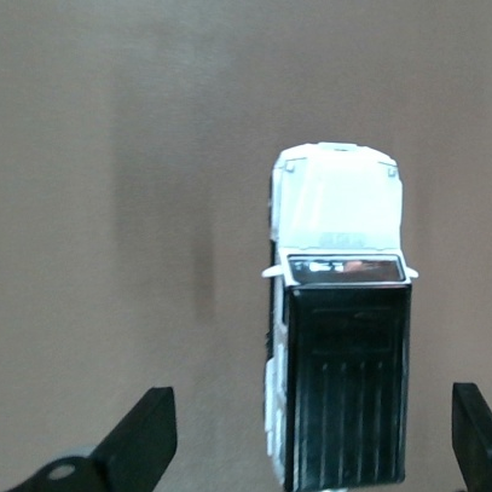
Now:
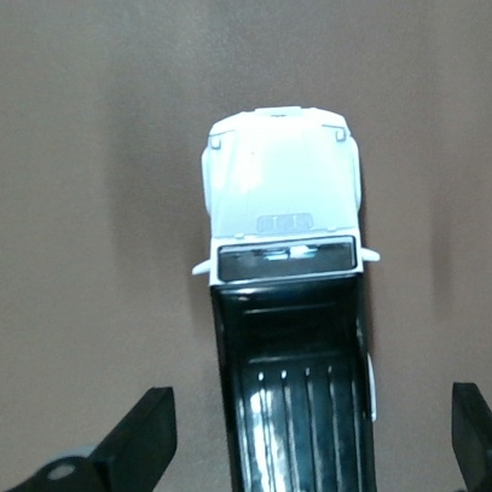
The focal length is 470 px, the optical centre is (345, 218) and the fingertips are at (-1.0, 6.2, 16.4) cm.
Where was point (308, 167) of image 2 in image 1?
[365, 195]
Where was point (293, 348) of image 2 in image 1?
[352, 344]
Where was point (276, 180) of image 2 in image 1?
[338, 203]
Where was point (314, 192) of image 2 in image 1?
[368, 217]
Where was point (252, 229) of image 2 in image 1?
[315, 242]
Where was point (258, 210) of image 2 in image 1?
[321, 227]
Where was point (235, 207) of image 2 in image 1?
[303, 222]
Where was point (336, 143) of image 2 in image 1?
[388, 177]
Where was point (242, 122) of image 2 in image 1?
[311, 152]
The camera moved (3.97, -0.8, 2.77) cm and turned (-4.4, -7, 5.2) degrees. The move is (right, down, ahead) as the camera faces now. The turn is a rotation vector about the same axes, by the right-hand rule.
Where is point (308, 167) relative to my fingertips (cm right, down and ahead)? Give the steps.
Match in image 1: (365, 195)
Lens distortion: small
With the camera's turn undone = (365, 195) rotated by (4.4, 7, -5.2) degrees = (420, 154)
Parallax in x = 420 - 308 = 112 px
Pixels from centre = 420 - 345 = 75 px
Depth = (focal length * move right - pixels from centre * move ahead) / parallax = (470 * 3.97 - 75 * 2.77) / 112 = (1865.9 - 207.75) / 112 = 1658.15 / 112 = 14.8 cm
Right of the camera = (x - centre x) * depth / focal length = (308 - 345) * 14.8 / 470 = -1.2 cm
Down from the camera = (y - centre y) * depth / focal length = (167 - 218) * 14.8 / 470 = -1.6 cm
Offset = (right, down, depth) - fingertips = (-1.2, -1.6, 14.8) - (-1.0, 6.2, 16.4) = (-0.2, -7.8, -1.6) cm
If I closed now, would that point be between the fingertips? no
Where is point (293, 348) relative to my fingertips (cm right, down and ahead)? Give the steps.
Match in image 1: (352, 344)
Lens distortion: small
With the camera's turn undone = (352, 344) rotated by (4.4, 7, -5.2) degrees = (419, 303)
Parallax in x = 419 - 293 = 126 px
Pixels from centre = 419 - 345 = 74 px
Depth = (focal length * move right - pixels from centre * move ahead) / parallax = (470 * 3.97 - 74 * 2.77) / 126 = (1865.9 - 204.98) / 126 = 1660.92 / 126 = 13.2 cm
Right of the camera = (x - centre x) * depth / focal length = (293 - 345) * 13.2 / 470 = -1.5 cm
Down from the camera = (y - centre y) * depth / focal length = (348 - 218) * 13.2 / 470 = 3.7 cm
Offset = (right, down, depth) - fingertips = (-1.5, 3.7, 13.2) - (-1.0, 6.2, 16.4) = (-0.5, -2.5, -3.2) cm
If I closed now, would that point be between the fingertips? no
